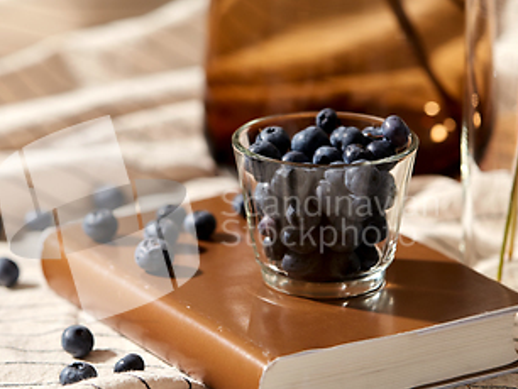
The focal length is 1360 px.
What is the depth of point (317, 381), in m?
0.538
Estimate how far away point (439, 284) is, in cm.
58.4
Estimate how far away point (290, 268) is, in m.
0.573
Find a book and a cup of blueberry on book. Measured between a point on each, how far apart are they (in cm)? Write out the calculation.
Book: at (297, 330), depth ≈ 54.8 cm
Cup of blueberry on book: at (324, 198), depth ≈ 55.2 cm
Gap in the image plane ≈ 5.4 cm
Depth gap = 55.2 - 54.8 = 0.4 cm
Straight-line distance = √(gap in the image plane² + depth gap²) = √(5.4² + 0.4²) = 5.4 cm
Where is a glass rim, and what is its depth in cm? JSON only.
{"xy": [319, 164], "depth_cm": 54.9}
